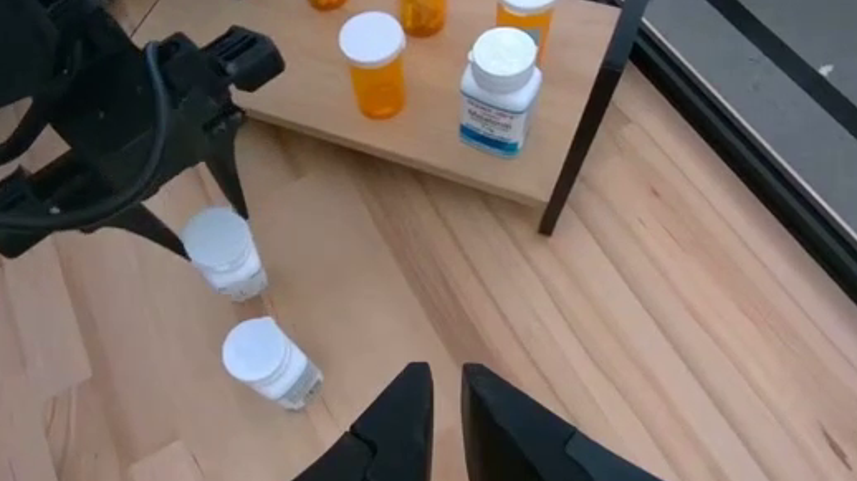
How far ahead of the fingertips, in the direction they point, is the white bottle at (500,78)?
Around 25.9 centimetres forward.
How close are the fingertips to the white cap at (373,40), distance-wise?
32.1 centimetres, roughly.
Report the horizontal and vertical correction that brings the gripper in line with the white bottle at (500,78).
5.2 centimetres to the right and 6.1 centimetres up, roughly.
